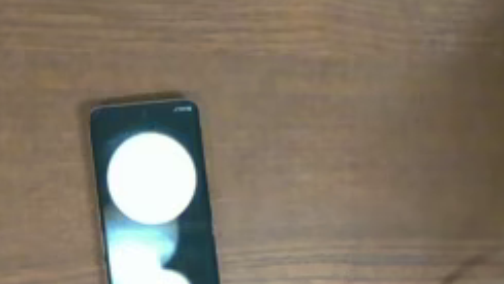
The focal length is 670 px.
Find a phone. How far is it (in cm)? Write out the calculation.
Location: (153, 196)
Endpoints: (104, 240), (213, 226)
Size in pixels = sqrt((213 - 104)^2 + (240 - 226)^2) = 110 px
Actual size ≈ 6.9 cm
Depth = focal length * actual size / size in pixels = 670 * 6.9 / 110 = 42.0 cm
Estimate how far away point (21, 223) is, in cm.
40.5
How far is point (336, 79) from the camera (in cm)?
46.1
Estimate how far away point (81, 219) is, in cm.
41.3
